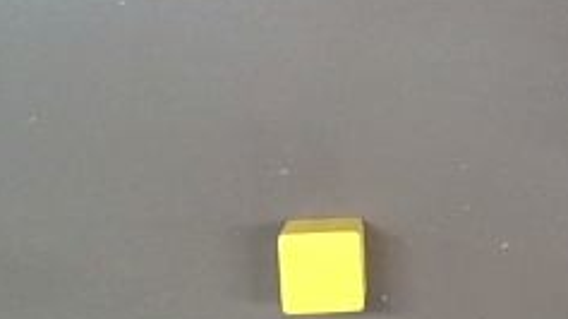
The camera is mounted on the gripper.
the block @ (319, 250) real width = 0.050 m
